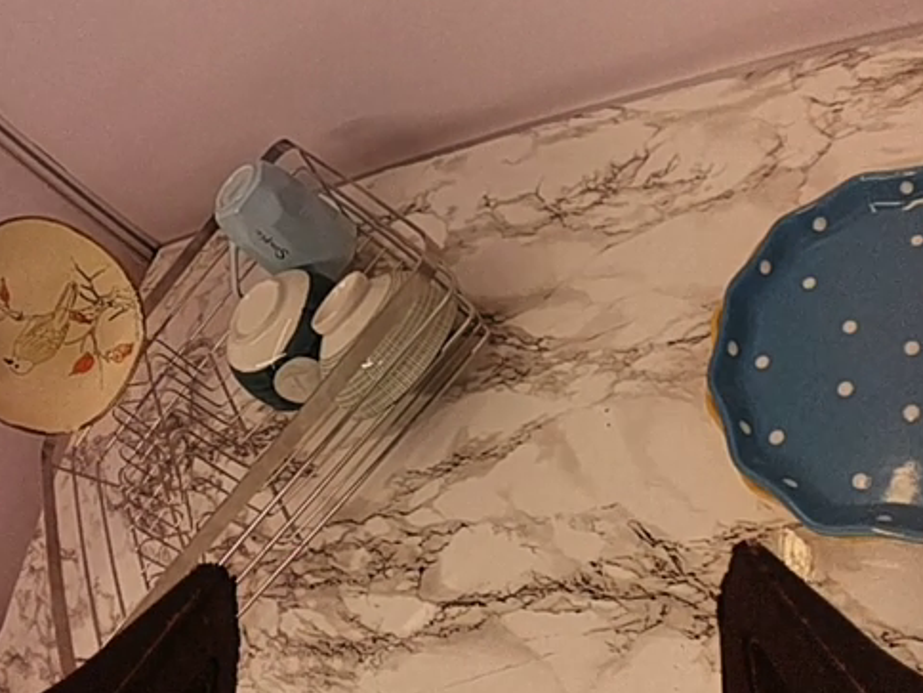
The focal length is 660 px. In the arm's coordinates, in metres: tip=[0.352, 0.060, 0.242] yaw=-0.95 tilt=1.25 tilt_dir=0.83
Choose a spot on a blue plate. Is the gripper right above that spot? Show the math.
Blue plate: pixel (899, 377)
Where the gripper would land: (743, 675)
Offset right in the image ≈ 0.105 m
Offset up in the image ≈ 0.108 m
Image right, in the arm's axes = (cos(yaw), sin(yaw)) = (cos(-0.95), sin(-0.95)) = (0.582, -0.813)
Image up, in the arm's axes = (-sin(yaw), cos(yaw)) = (0.813, 0.582)
Move = offset right * image right + offset up * image up = 0.105 * (0.582, -0.813) + 0.108 * (0.813, 0.582) = (0.149, -0.023) m
Goal = tip + move = (0.352, 0.060) + (0.149, -0.023) = (0.501, 0.037) m
Distance to move = sqrt(0.149^2 + (-0.023)^2) = 0.151 m
Lined up (within 0.02 m)? 0.151 >= 0.02, so no
